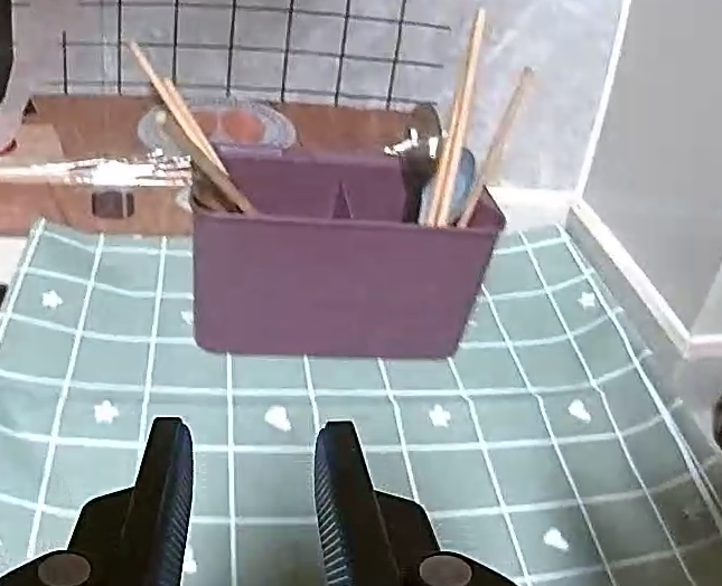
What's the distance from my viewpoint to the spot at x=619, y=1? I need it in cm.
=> 49.1
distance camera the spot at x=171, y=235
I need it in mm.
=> 527
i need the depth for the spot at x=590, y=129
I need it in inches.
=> 21.9
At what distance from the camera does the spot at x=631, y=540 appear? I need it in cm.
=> 35.8
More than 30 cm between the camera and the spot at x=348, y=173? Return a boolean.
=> true
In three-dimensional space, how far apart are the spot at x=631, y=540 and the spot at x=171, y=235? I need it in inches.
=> 15.7
